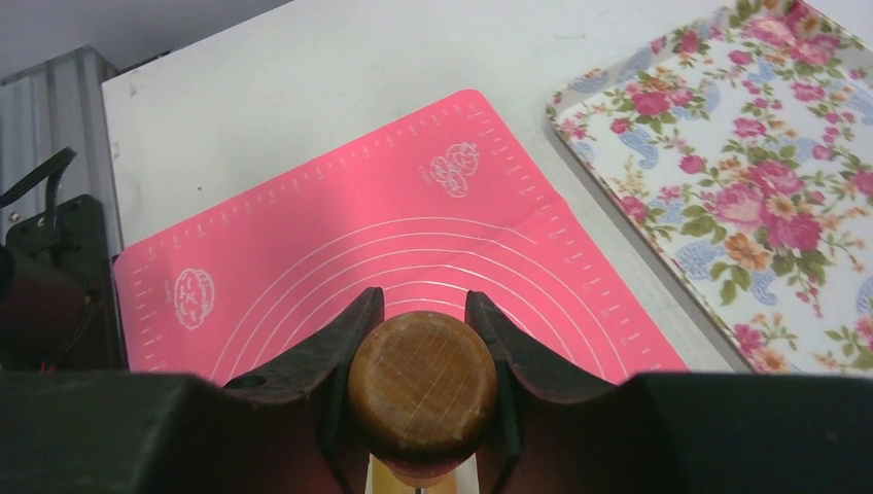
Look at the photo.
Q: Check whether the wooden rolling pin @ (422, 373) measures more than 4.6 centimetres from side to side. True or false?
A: False
